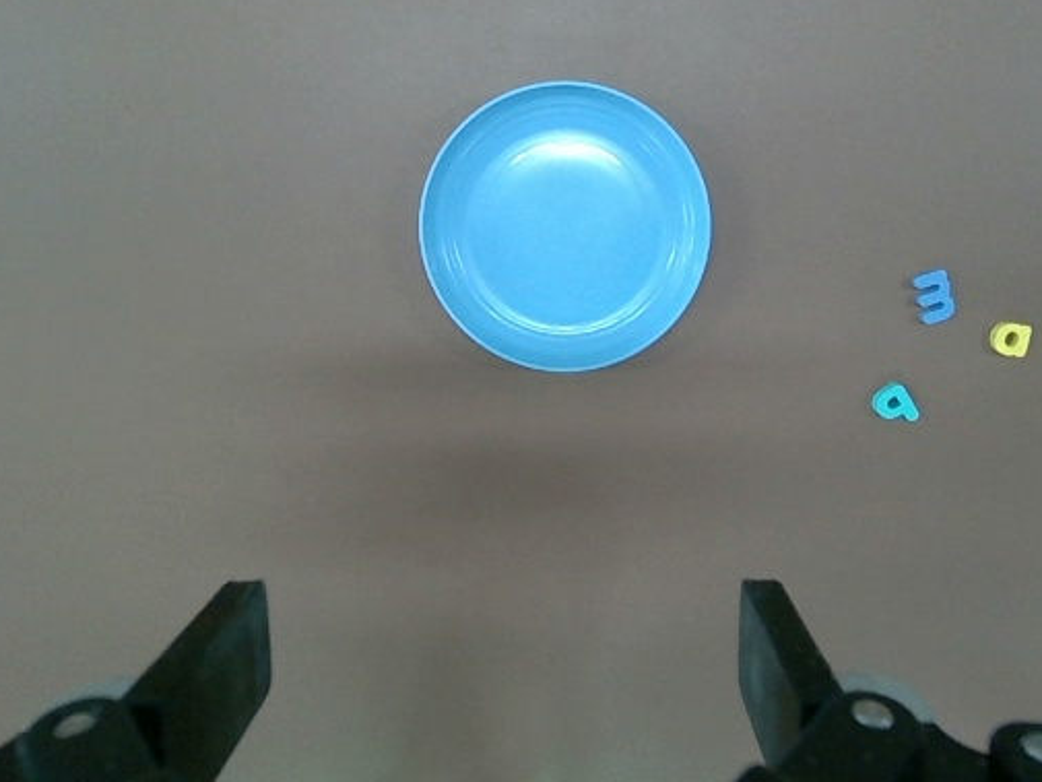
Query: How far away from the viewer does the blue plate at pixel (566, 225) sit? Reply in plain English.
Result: It's 561 millimetres away.
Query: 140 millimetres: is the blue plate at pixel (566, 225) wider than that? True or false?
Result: true
